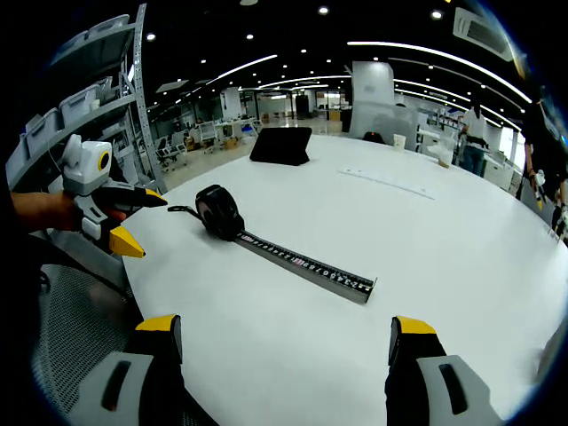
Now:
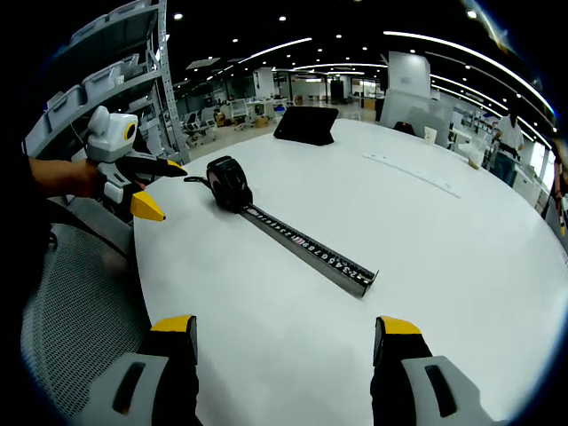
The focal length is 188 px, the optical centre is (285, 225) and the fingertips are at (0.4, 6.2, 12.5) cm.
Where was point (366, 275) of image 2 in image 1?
[366, 283]
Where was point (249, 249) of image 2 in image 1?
[247, 276]
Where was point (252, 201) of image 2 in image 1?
[244, 227]
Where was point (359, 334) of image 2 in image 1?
[366, 339]
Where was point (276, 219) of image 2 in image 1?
[272, 244]
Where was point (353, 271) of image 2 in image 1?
[354, 281]
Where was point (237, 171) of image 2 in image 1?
[228, 200]
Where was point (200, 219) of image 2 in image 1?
[191, 250]
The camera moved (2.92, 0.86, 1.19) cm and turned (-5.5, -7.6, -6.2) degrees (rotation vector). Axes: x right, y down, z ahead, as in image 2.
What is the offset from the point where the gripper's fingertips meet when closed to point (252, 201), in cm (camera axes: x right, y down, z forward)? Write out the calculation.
In image 1: (244, 227)
Lens distortion: small
With the camera's turn undone = (244, 227) rotated by (5.5, 7.6, 6.2) degrees = (270, 206)
Shift in x = 270 - 252 = 18 px
Pixels from centre = 270 - 285 = -15 px
Depth = (focal length · move right - pixels from centre · move ahead) / shift = (188 · 2.92 - (-15) · 1.19) / 18 = (548.96 - (-17.85)) / 18 = 566.81 / 18 = 31.5 cm
Right of the camera ≈ -5.7 cm
Down from the camera ≈ -4.2 cm
Offset = (right, down, depth) - fingertips = (-5.7, -4.2, 31.5) - (0.4, 6.2, 12.5) = (-6.1, -10.4, 19.0) cm
Would closing now pinch that exact spot? no
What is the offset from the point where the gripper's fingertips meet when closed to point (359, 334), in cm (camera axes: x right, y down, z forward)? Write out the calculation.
In image 1: (366, 339)
Lens distortion: too large to triangulate
Estimated depth ≈ 14.9 cm
Right of the camera ≈ 7.1 cm
Down from the camera ≈ 10.4 cm
Offset = (right, down, depth) - fingertips = (7.1, 10.4, 14.9) - (0.4, 6.2, 12.5) = (6.7, 4.2, 2.4) cm
Would closing now pinch that exact spot? no
